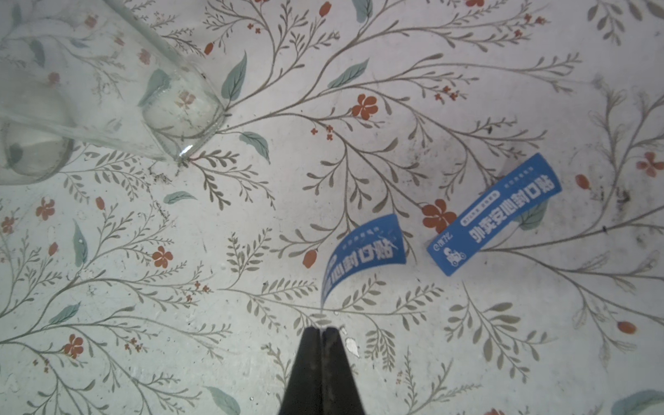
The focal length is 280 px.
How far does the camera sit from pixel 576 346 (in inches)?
6.16

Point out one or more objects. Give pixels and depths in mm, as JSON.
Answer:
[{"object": "curled label", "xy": [365, 245], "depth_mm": 170}, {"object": "flat label", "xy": [494, 214], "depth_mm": 162}]

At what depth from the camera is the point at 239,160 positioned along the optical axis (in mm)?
182

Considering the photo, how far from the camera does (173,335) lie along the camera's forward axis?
0.18 m

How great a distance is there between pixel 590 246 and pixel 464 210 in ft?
0.21

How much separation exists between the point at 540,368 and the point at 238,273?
0.18 meters

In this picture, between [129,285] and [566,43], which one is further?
[129,285]

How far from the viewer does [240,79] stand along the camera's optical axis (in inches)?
7.21

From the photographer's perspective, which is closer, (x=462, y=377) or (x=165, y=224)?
(x=462, y=377)

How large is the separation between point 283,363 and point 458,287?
112mm

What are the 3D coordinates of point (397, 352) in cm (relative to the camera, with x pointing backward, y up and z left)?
(-16.7, -7.7, -3.7)

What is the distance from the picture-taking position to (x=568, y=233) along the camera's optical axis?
15.8cm

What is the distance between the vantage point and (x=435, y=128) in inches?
6.57

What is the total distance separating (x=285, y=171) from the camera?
178 millimetres

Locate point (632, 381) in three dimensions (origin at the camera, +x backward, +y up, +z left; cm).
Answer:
(-15.3, -8.2, -15.2)

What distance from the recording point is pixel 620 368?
6.06 inches

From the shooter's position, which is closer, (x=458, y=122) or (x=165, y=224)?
(x=458, y=122)

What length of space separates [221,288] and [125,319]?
0.07 meters
